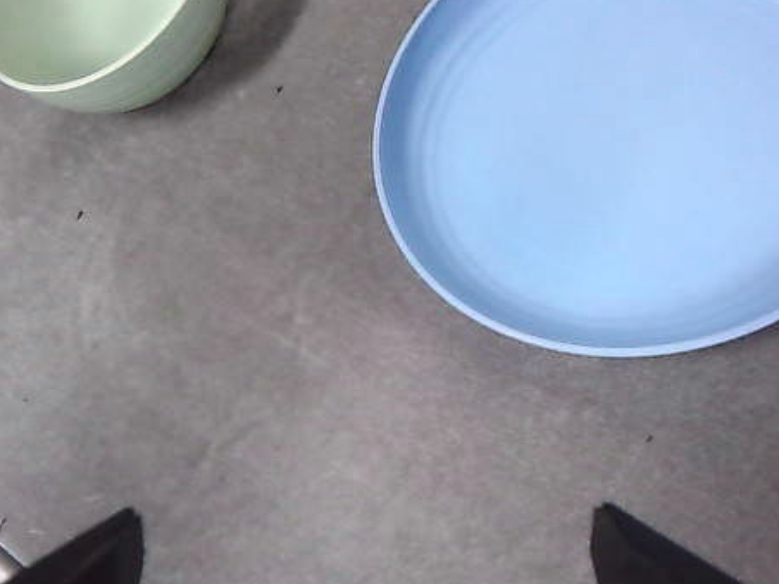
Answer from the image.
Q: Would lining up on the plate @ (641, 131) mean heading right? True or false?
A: true
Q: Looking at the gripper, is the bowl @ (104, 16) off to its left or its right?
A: left
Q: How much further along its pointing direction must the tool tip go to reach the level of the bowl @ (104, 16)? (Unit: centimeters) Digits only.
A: 37.6
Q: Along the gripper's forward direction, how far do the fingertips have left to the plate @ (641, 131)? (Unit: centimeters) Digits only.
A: 21.7
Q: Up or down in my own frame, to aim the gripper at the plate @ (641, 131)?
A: up
